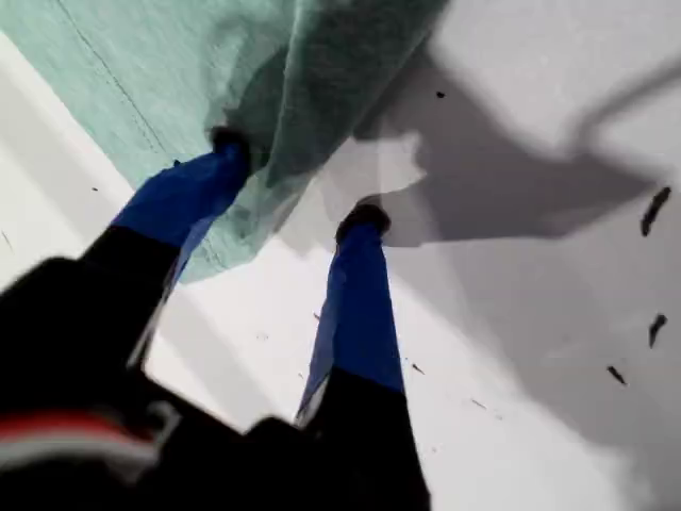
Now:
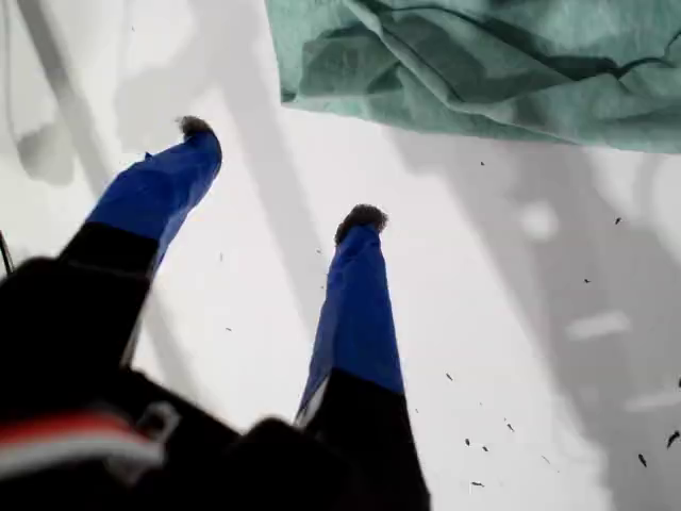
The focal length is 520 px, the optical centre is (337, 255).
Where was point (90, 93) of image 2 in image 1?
out of view
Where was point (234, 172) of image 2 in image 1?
out of view
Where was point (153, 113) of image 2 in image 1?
out of view
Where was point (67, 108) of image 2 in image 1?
out of view
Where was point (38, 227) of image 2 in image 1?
out of view
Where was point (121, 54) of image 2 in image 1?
out of view
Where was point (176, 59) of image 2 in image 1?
out of view
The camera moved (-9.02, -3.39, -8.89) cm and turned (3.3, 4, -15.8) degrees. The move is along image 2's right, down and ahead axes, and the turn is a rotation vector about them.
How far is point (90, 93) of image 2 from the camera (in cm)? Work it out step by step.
Same point in image 1: out of view, so can't triangulate
Depth ≈ 33.3 cm
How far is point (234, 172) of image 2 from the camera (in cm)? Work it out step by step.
Same point in image 1: out of view, so can't triangulate
Depth ≈ 29.5 cm
